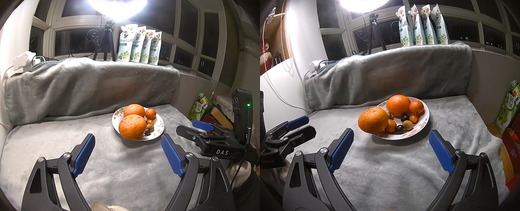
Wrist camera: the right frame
(1) How far does the floral white plate at [425, 119] sit from the mandarin at [416, 107] in centimeters?
Solution: 4.0
(2) How far does the grey blanket at [390, 170] sit from the tripod at [378, 34] in centimeters?
Solution: 45.9
(3) How far does pixel [320, 94] sit from pixel [355, 103] in centimeters?
Solution: 21.2
(4) How far does pixel [323, 32] sit from pixel [421, 73] in centimeters?
Solution: 88.3
(5) How far does pixel [381, 154] sit from pixel [463, 145] in centimeters?
Solution: 19.5
(6) Estimate the distance between the camera and the tripod at [378, 34]. Give it in centimeters.
Solution: 34.5
(7) Which is further into the scene, the grey blanket at [390, 170] or pixel [381, 154]?
Solution: pixel [381, 154]
(8) I need to know: is the floral white plate at [425, 119] over 10 cm from the camera?
Solution: yes
